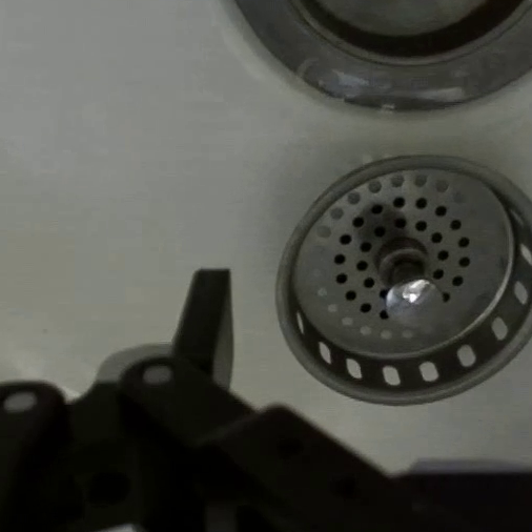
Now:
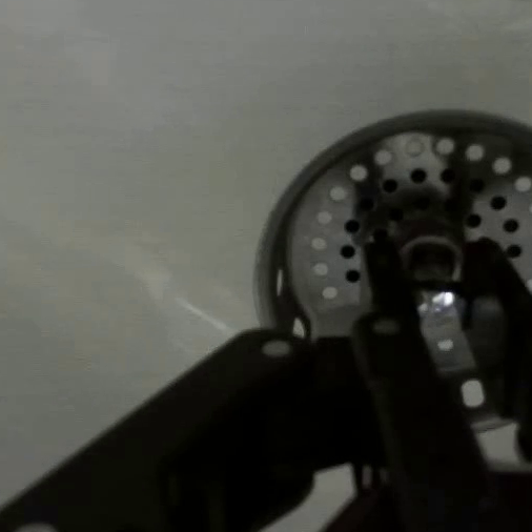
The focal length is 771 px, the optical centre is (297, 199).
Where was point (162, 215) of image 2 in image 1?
[54, 293]
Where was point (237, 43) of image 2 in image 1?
[131, 143]
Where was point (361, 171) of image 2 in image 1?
moved
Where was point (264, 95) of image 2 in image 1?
[155, 190]
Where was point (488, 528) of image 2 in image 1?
on the gripper
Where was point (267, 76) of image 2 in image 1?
[158, 174]
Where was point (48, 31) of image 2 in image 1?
out of view
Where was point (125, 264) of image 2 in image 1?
[16, 338]
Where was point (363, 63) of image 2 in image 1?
[246, 167]
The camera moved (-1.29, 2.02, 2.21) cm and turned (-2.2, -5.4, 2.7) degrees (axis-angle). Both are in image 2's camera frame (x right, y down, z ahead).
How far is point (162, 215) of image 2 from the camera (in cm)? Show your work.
Match in image 1: (54, 293)
Lens distortion: small
Without the rotation = (54, 293) rotated by (2.2, 5.4, -2.7) degrees = (136, 270)
Disparity in y = 270 - 215 = 55 px
Pixels from centre = 270 - 199 = 71 px
Depth = (focal length × move down - pixels from centre × move ahead) / disparity = (771 × 2.02 - 71 × 2.21) / 55 = (1557.42 - 156.91) / 55 = 1400.51 / 55 = 25.5 cm
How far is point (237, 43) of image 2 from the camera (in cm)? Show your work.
Match in image 1: (131, 143)
Lens distortion: small
Without the rotation = (131, 143) rotated by (2.2, 5.4, -2.7) degrees = (202, 120)
Disparity in y = 120 - 43 = 77 px
Pixels from centre = 120 - 199 = -79 px
Depth = (focal length × move down - pixels from centre × move ahead) / disparity = (771 × 2.02 - (-79) × 2.21) / 77 = (1557.42 - (-174.59)) / 77 = 1732.01 / 77 = 22.5 cm
